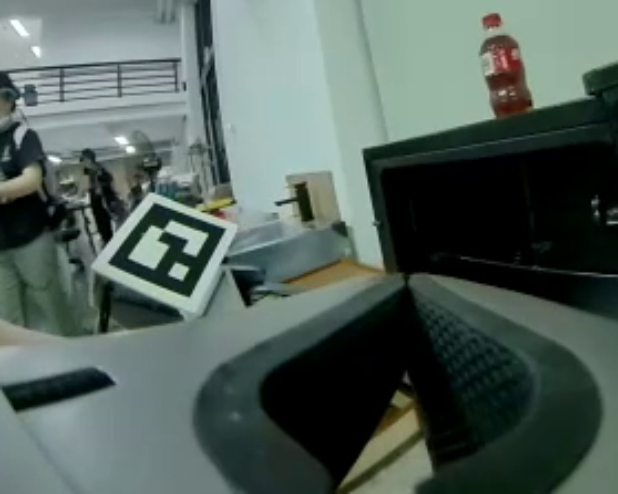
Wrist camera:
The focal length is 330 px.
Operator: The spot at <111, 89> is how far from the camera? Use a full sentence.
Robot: The z-distance from the camera to the spot at <111, 89> is 555.9 centimetres.
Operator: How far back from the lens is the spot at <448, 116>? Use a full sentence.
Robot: The spot at <448, 116> has a depth from the camera of 94.2 centimetres.
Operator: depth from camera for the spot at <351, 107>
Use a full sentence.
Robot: In camera coordinates, the spot at <351, 107> has a depth of 122.3 centimetres.
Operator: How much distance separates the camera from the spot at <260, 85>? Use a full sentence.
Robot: The spot at <260, 85> lies at roughly 191.9 centimetres from the camera.
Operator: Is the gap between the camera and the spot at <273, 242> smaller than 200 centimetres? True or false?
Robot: True
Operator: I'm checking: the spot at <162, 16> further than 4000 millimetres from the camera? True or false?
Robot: True
